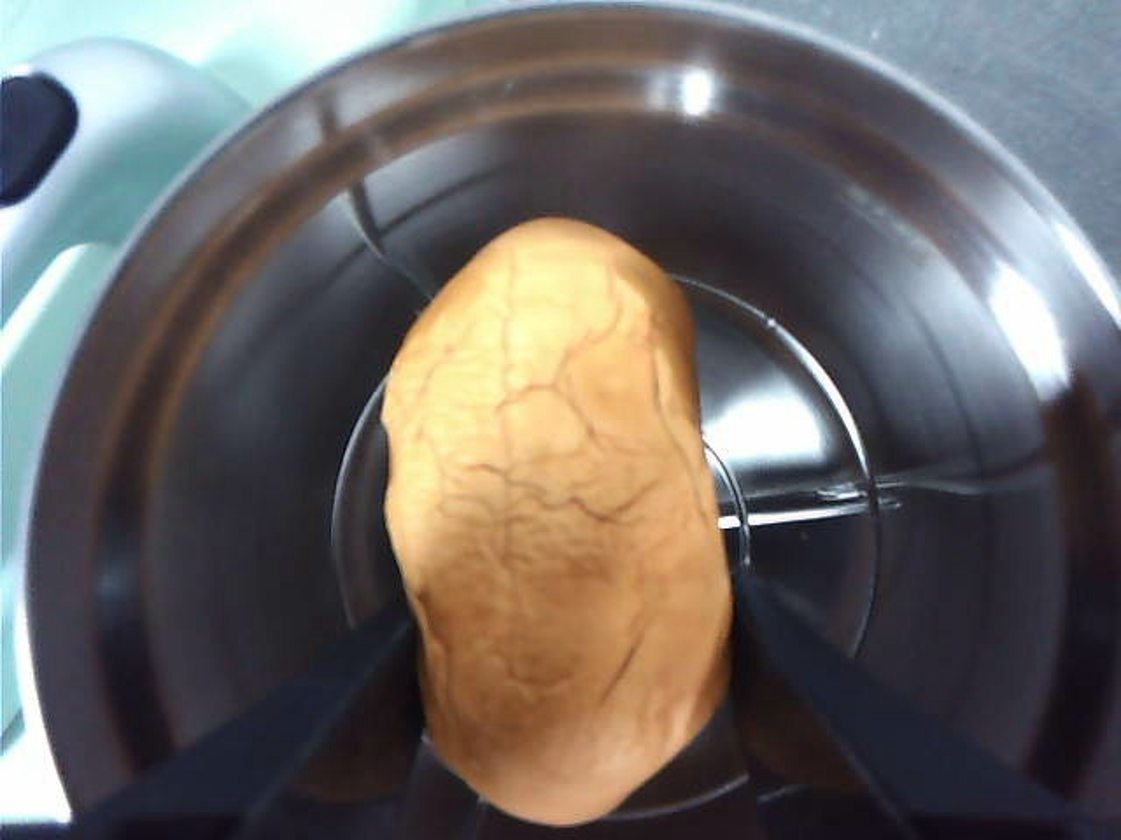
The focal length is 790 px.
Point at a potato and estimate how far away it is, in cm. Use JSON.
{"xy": [557, 515], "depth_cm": 10.4}
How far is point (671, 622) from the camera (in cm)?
10.4
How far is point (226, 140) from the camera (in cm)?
10.9
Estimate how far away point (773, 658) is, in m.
0.09
